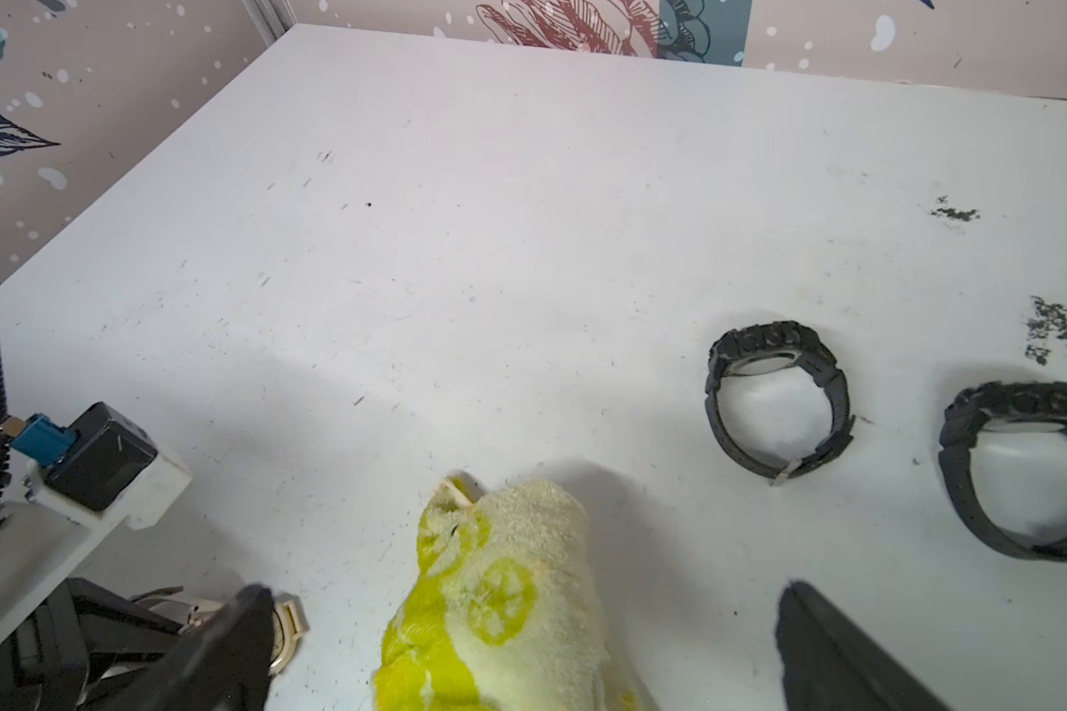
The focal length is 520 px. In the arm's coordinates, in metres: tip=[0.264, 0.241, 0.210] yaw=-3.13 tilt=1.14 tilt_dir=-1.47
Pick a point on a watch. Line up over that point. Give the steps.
Watch: at (1066, 404)
Spot straight below the gripper: (588, 679)
Error right in the image: about 0.222 m
Error up in the image: about 0.100 m
Image right, in the arm's axes = (cos(yaw), sin(yaw)) = (cos(-3.13), sin(-3.13)) = (-1.000, -0.012)
Image up, in the arm's axes = (-sin(yaw), cos(yaw)) = (0.012, -1.000)
Move = error right * image right + error up * image up = 0.222 * (-1.000, -0.012) + 0.100 * (0.012, -1.000) = (-0.221, -0.103) m
Target = tip + move = (0.264, 0.241) + (-0.221, -0.103) = (0.043, 0.138) m
Distance to move = sqrt((-0.221)^2 + (-0.103)^2) = 0.244 m
Lined up to begin with (within 0.02 m)? 0.244 >= 0.02, so no
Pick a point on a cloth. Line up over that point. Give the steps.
Cloth: at (507, 696)
Spot straight below the gripper: (588, 679)
Error right in the image: about -0.031 m
Error up in the image: about -0.005 m
Image right, in the arm's axes = (cos(yaw), sin(yaw)) = (cos(-3.13), sin(-3.13)) = (-1.000, -0.012)
Image up, in the arm's axes = (-sin(yaw), cos(yaw)) = (0.012, -1.000)
Move = error right * image right + error up * image up = -0.031 * (-1.000, -0.012) + (-0.005) * (0.012, -1.000) = (0.031, 0.005) m
Target = tip + move = (0.264, 0.241) + (0.031, 0.005) = (0.295, 0.246) m
Distance to move = sqrt(0.031^2 + 0.005^2) = 0.031 m
Lined up to begin with (within 0.02 m)? 0.031 >= 0.02, so no
